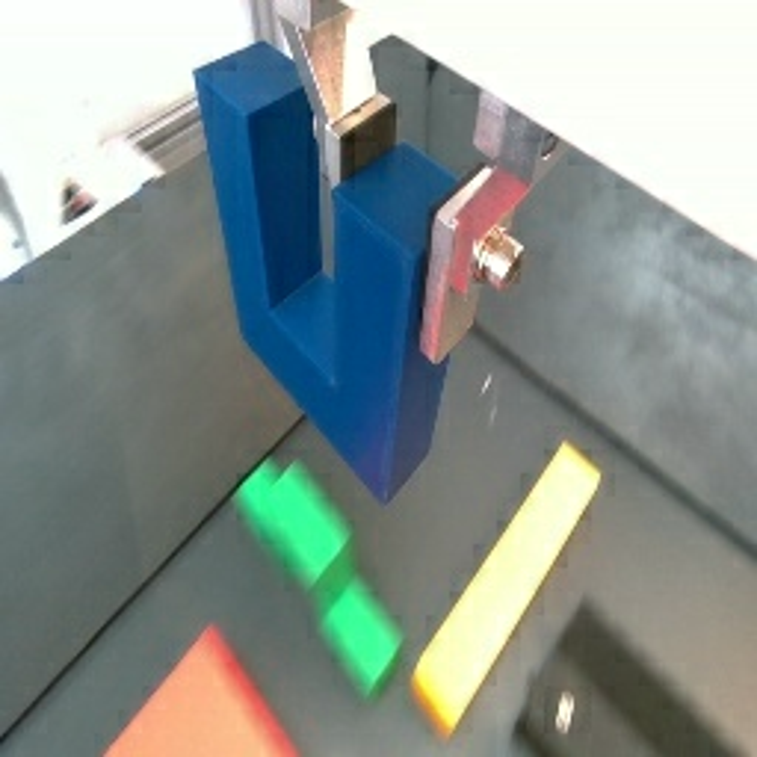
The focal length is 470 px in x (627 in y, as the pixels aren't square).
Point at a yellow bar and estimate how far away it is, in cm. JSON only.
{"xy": [450, 672], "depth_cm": 32.4}
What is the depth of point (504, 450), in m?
0.45
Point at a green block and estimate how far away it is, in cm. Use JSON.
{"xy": [288, 513], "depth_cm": 31.5}
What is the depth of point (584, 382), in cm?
46.4
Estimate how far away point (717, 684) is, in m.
0.35
